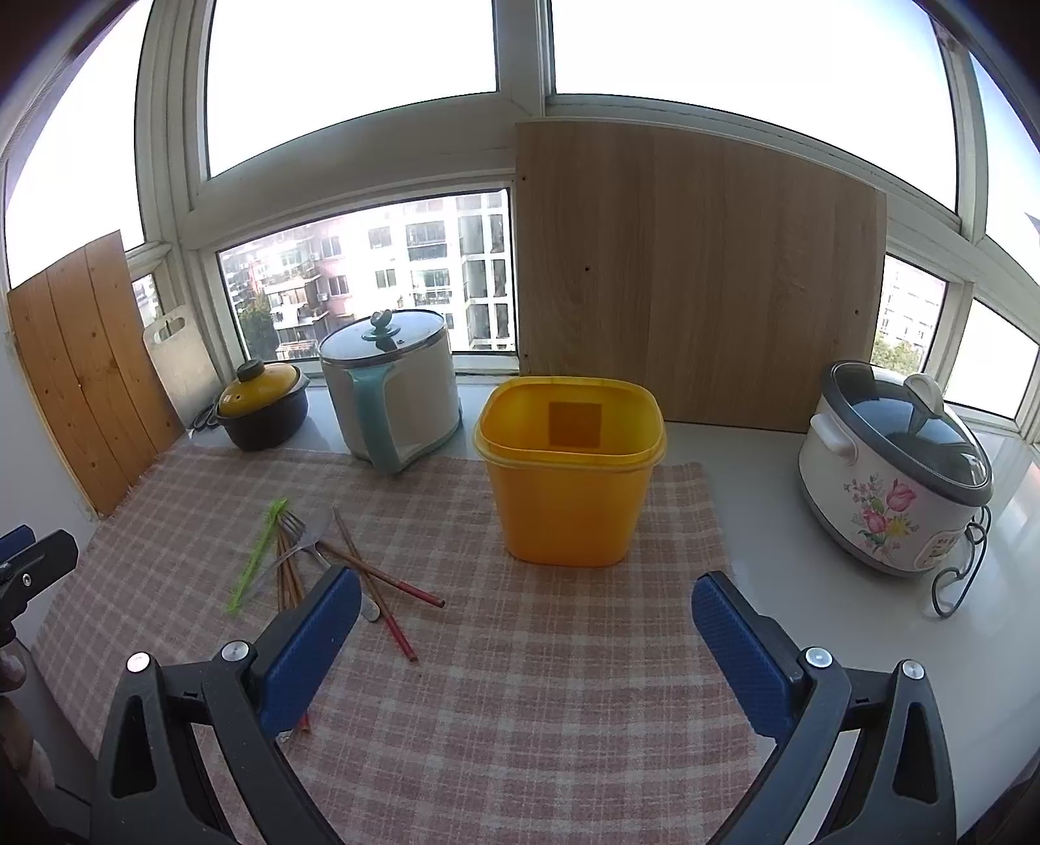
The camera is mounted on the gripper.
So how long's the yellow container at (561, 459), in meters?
0.169 m
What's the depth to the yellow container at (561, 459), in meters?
0.269 m
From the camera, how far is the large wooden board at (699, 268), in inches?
17.3 in
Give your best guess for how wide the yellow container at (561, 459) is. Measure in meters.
0.119 m
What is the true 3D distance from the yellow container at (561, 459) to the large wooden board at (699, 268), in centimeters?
35.5 cm
